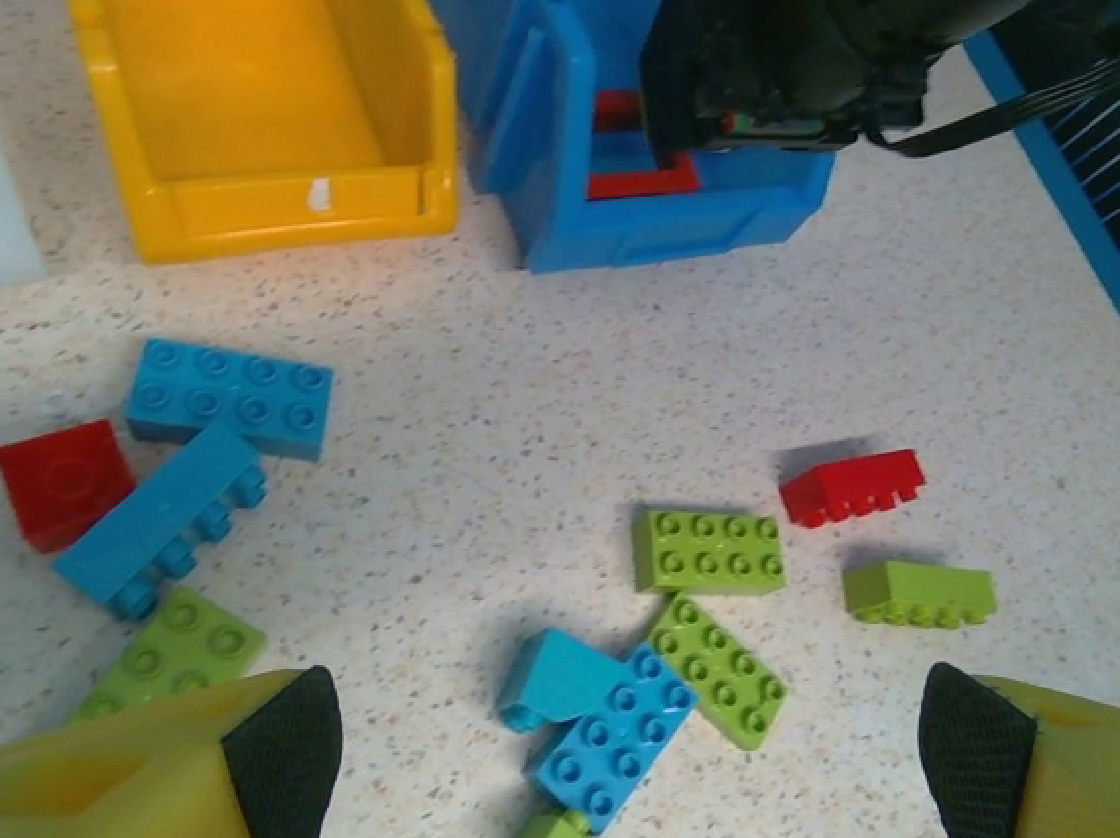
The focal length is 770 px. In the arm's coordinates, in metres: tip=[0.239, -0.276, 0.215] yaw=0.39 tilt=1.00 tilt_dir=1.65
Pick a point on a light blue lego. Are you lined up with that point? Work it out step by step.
Light blue lego: at (597, 762)
Spot straight below the gripper: (380, 770)
Gap right in the image ≈ 0.071 m
Gap up in the image ≈ 0.004 m
Image right, in the arm's axes = (cos(yaw), sin(yaw)) = (cos(0.39), sin(0.39)) = (0.925, 0.380)
Image up, in the arm's axes = (-sin(yaw), cos(yaw)) = (-0.380, 0.925)
Move = gap right · image right + gap up · image up = 0.071 · (0.925, 0.380) + 0.004 · (-0.380, 0.925) = (0.064, 0.031) m
Goal = tip + move = (0.239, -0.276) + (0.064, 0.031) = (0.303, -0.245) m
Length of the move = √(0.064² + 0.031²) = 0.071 m
Lined up (within 0.02 m)? 0.071 ≥ 0.02, so no
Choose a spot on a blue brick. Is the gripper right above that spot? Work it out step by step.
Blue brick: at (186, 388)
Spot straight below the gripper: (380, 770)
Gap right in the image ≈ -0.087 m
Gap up in the image ≈ 0.118 m
Image right, in the arm's axes = (cos(yaw), sin(yaw)) = (cos(0.39), sin(0.39)) = (0.925, 0.380)
Image up, in the arm's axes = (-sin(yaw), cos(yaw)) = (-0.380, 0.925)
Move = gap right · image right + gap up · image up = -0.087 · (0.925, 0.380) + 0.118 · (-0.380, 0.925) = (-0.125, 0.076) m
Goal = tip + move = (0.239, -0.276) + (-0.125, 0.076) = (0.114, -0.200) m
Length of the move = √((-0.125)² + 0.076²) = 0.146 m
Lined up (within 0.02 m)? 0.146 ≥ 0.02, so no
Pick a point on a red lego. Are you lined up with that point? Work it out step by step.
Red lego: at (63, 477)
Spot straight below the gripper: (380, 770)
Gap right in the image ≈ -0.111 m
Gap up in the image ≈ 0.079 m
Image right, in the arm's axes = (cos(yaw), sin(yaw)) = (cos(0.39), sin(0.39)) = (0.925, 0.380)
Image up, in the arm's axes = (-sin(yaw), cos(yaw)) = (-0.380, 0.925)
Move = gap right · image right + gap up · image up = -0.111 · (0.925, 0.380) + 0.079 · (-0.380, 0.925) = (-0.133, 0.031) m
Goal = tip + move = (0.239, -0.276) + (-0.133, 0.031) = (0.106, -0.245) m
Length of the move = √((-0.133)² + 0.031²) = 0.137 m
Lined up (within 0.02 m)? 0.137 ≥ 0.02, so no
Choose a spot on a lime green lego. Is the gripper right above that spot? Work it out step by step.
Lime green lego: at (743, 693)
Spot straight below the gripper: (380, 770)
Gap right in the image ≈ 0.138 m
Gap up in the image ≈ 0.033 m
Image right, in the arm's axes = (cos(yaw), sin(yaw)) = (cos(0.39), sin(0.39)) = (0.925, 0.380)
Image up, in the arm's axes = (-sin(yaw), cos(yaw)) = (-0.380, 0.925)
Move = gap right · image right + gap up · image up = 0.138 · (0.925, 0.380) + 0.033 · (-0.380, 0.925) = (0.115, 0.083) m
Goal = tip + move = (0.239, -0.276) + (0.115, 0.083) = (0.354, -0.193) m
Length of the move = √(0.115² + 0.083²) = 0.142 m
Lined up (within 0.02 m)? 0.142 ≥ 0.02, so no
